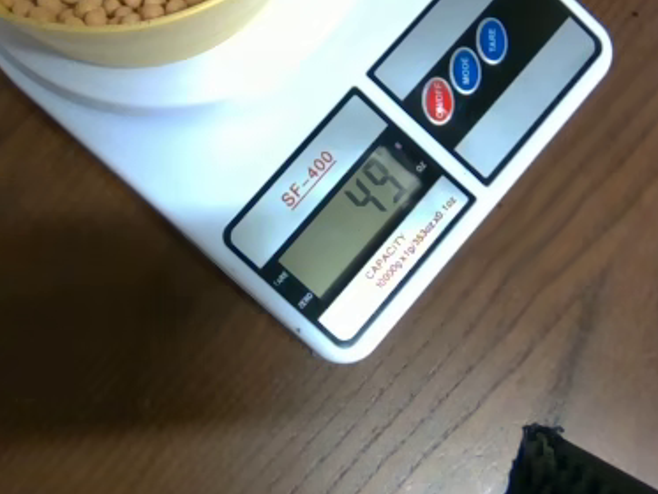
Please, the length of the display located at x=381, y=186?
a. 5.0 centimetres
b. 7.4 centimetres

a.

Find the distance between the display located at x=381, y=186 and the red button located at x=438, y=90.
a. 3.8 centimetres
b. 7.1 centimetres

a.

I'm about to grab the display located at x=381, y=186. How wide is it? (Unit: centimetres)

1.9 centimetres.

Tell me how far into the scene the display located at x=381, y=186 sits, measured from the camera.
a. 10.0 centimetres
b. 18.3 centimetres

b.

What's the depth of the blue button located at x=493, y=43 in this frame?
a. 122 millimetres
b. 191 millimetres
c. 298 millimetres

b.

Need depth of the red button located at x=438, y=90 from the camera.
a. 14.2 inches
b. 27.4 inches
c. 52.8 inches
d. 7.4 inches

d.

